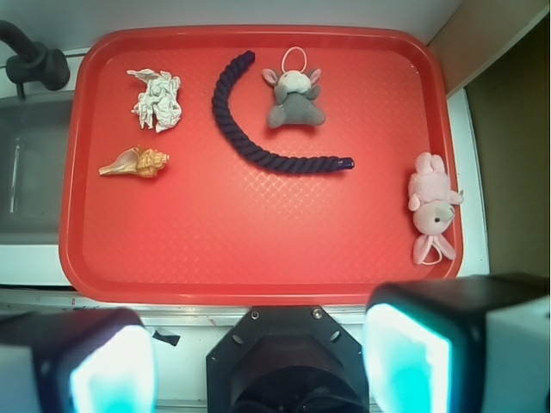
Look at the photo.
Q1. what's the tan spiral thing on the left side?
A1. It's a seashell.

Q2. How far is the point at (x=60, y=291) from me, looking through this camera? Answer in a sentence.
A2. Relative to the camera, the point at (x=60, y=291) sits at a depth of 29.9 cm.

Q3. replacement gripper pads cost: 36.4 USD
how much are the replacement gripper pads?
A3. 36.4 USD

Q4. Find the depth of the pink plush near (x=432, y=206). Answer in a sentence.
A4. The distance between the lens and the pink plush near (x=432, y=206) is 29.0 cm.

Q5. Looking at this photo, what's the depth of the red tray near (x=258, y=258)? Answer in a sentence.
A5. The depth of the red tray near (x=258, y=258) is 29.8 cm.

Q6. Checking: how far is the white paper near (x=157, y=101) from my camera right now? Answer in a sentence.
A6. The white paper near (x=157, y=101) is at a depth of 29.4 cm.

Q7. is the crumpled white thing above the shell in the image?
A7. Yes, the crumpled white thing is above the shell.

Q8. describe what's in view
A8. A red tray holds a dark rope, two small plush toys, a crumpled piece of white paper and a seashell, with the gripper at the bottom of the view.

